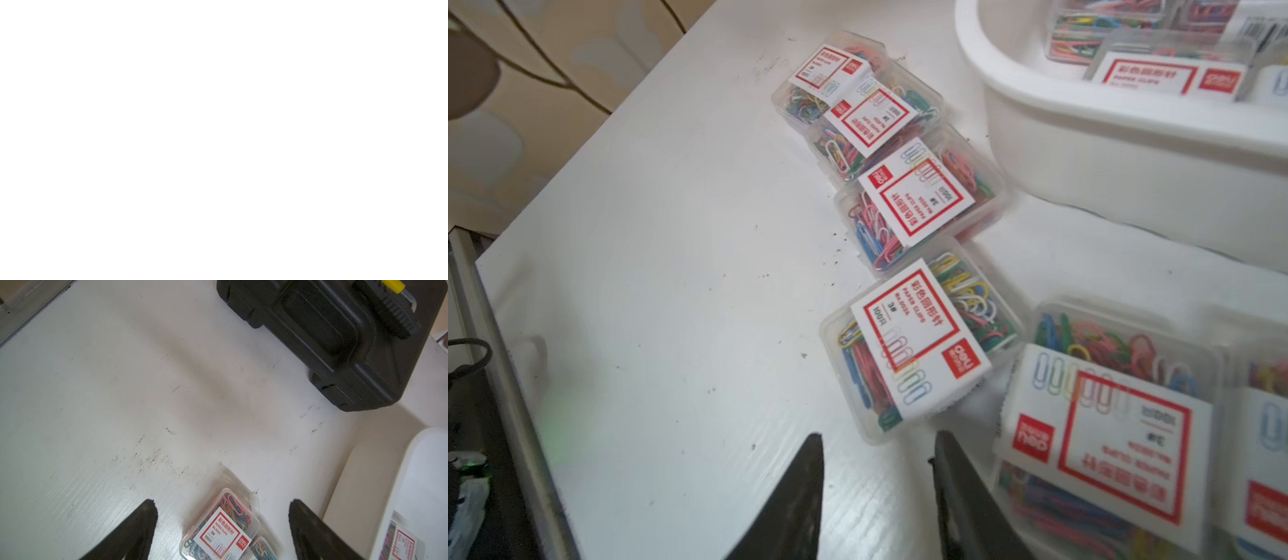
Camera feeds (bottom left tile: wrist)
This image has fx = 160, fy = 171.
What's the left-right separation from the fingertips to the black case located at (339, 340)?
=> 13.2 centimeters to the right
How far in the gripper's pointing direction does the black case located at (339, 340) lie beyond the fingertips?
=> About 13.4 centimeters
